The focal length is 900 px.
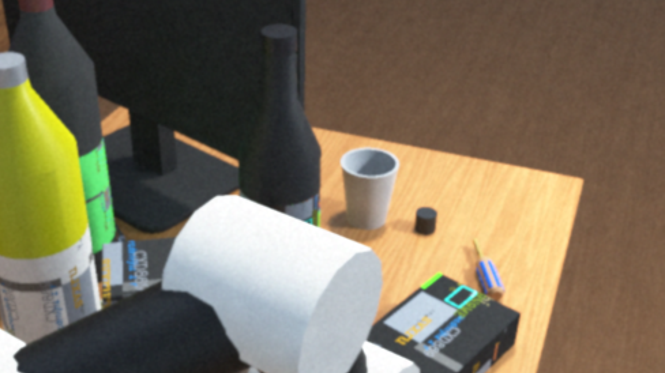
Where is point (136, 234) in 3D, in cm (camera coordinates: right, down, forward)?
(-22.3, 5.5, 101.4)

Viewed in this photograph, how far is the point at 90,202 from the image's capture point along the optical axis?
88.6 cm

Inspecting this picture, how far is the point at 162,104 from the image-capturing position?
1025 millimetres

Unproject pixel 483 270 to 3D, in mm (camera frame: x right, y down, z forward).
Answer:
(157, 88, 952)

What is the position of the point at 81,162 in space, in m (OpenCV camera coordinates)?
(-0.243, -0.023, 0.858)

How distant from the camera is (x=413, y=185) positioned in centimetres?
112.0

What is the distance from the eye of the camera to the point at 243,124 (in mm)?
949

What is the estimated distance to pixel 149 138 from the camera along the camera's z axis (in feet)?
3.57

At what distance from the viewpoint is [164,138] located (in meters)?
1.08

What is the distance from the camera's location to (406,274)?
0.97m

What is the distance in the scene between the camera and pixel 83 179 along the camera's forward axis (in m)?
0.87

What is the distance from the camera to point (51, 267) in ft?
2.38
